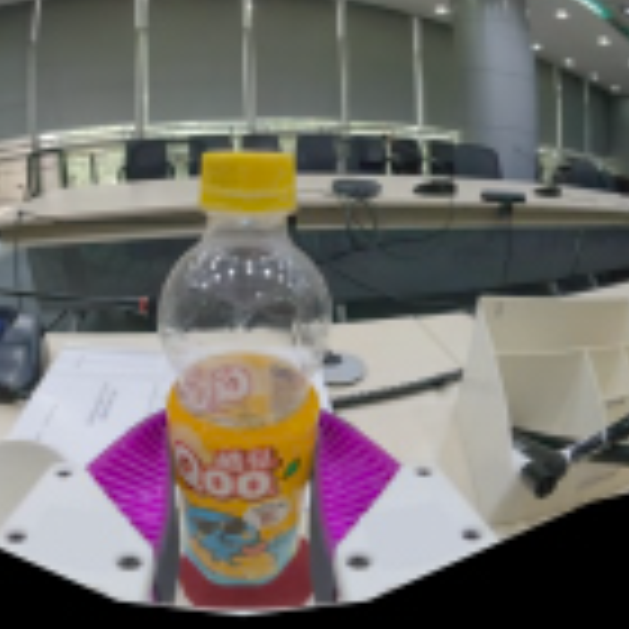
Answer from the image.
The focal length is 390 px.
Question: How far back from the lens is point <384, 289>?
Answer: approx. 1.98 m

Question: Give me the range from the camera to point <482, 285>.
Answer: approx. 2.12 m

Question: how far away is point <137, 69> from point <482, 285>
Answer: approx. 4.33 m

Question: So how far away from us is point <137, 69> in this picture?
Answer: approx. 3.63 m

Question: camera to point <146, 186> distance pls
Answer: approx. 1.83 m

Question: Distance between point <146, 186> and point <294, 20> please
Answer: approx. 3.95 m

